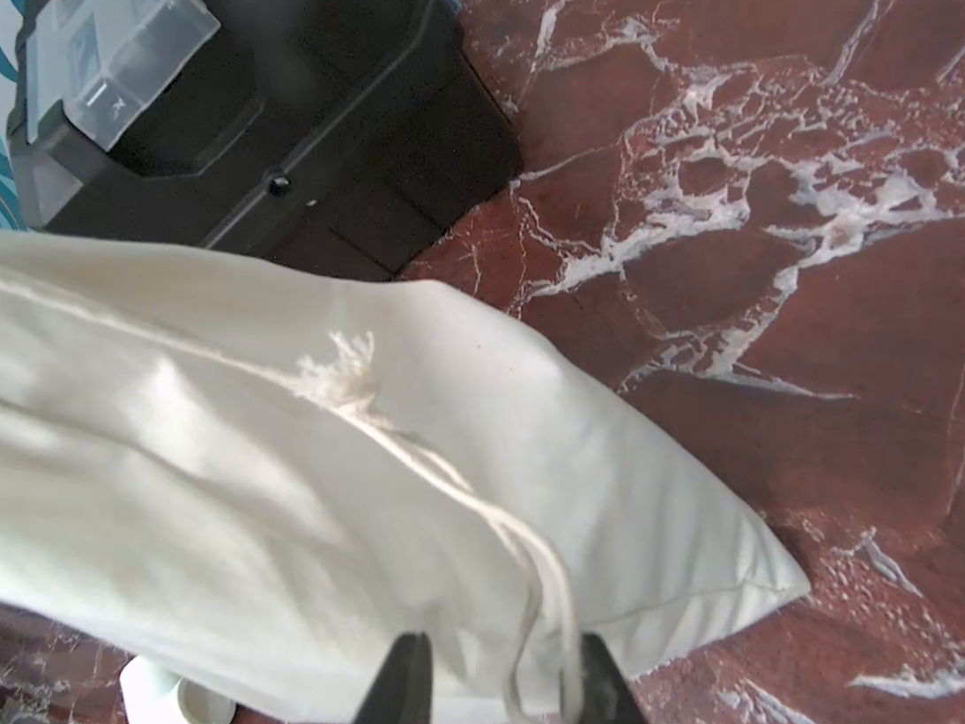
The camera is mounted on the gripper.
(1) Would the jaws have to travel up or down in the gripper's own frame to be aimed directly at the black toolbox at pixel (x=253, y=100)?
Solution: Move the gripper up.
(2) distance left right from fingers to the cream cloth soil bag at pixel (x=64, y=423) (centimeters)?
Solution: About 7.9 cm to the left.
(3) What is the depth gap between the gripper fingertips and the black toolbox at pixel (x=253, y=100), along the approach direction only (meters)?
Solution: 0.199 m or so.
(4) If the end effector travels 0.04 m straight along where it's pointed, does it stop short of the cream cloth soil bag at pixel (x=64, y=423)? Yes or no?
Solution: no
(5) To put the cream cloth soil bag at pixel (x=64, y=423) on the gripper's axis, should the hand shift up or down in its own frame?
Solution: Go up.
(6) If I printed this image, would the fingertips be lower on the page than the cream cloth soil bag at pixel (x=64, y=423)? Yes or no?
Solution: Yes.
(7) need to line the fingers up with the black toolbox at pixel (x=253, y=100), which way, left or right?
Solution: My answer: left.
